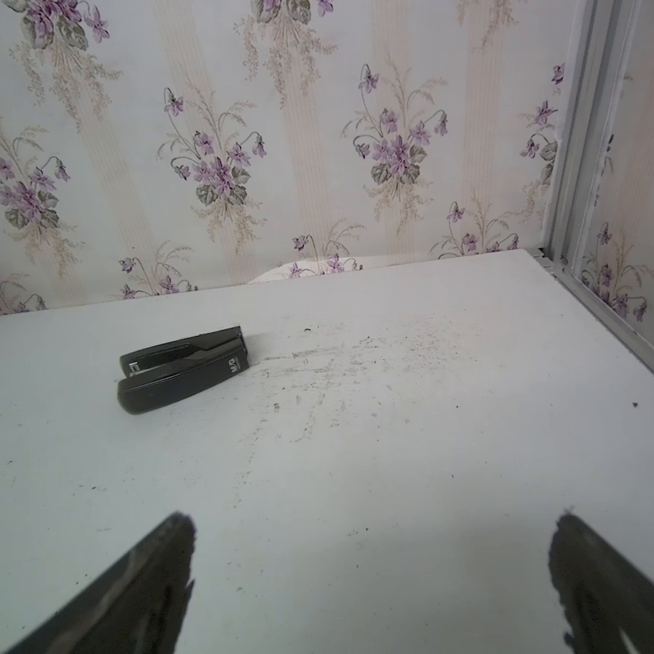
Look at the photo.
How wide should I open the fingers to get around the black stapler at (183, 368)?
5.0 cm
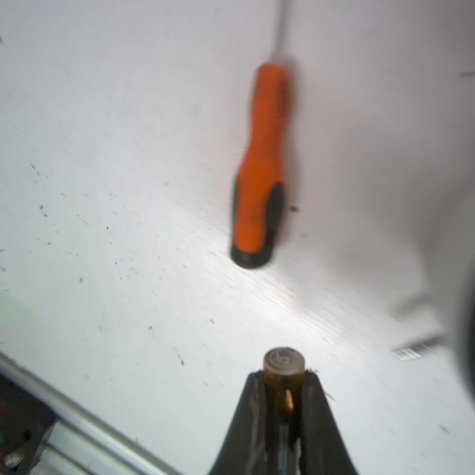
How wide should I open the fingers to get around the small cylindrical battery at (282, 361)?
1.1 cm
